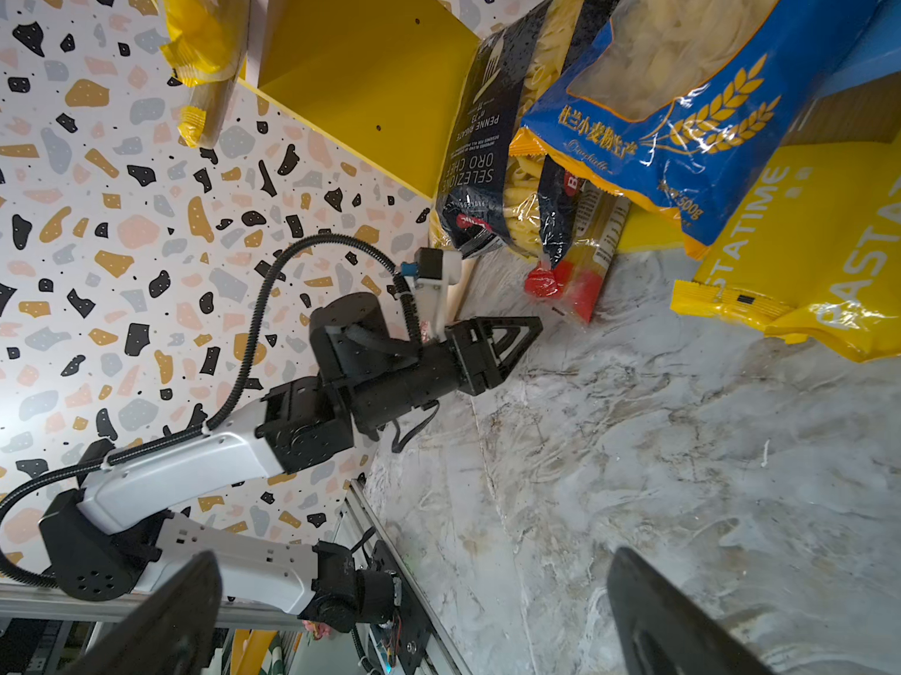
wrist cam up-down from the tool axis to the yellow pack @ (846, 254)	3 cm up.
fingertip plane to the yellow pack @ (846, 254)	16 cm.
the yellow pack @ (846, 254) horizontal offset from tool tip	26 cm to the right.
